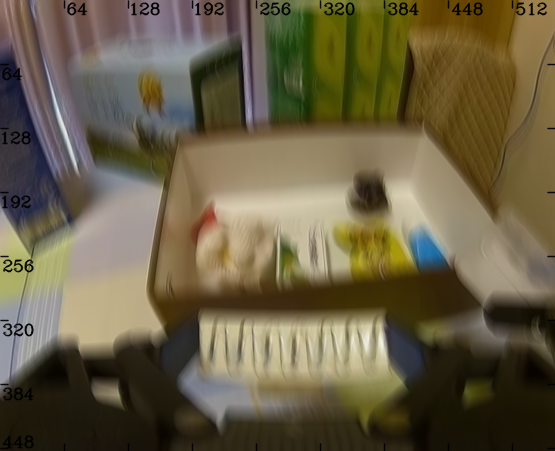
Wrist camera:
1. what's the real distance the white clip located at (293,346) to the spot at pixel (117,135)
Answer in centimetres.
49.4
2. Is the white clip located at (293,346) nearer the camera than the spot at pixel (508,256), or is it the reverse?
white clip located at (293,346)
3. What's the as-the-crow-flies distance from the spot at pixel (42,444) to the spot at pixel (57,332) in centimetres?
37.5
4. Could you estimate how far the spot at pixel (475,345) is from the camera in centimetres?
31.8
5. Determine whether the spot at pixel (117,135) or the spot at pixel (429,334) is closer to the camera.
spot at pixel (429,334)
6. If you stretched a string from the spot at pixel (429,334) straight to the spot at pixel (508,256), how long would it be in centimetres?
20.0
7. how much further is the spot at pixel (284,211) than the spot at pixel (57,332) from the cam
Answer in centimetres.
14.2
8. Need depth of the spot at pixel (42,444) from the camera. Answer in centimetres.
4.3
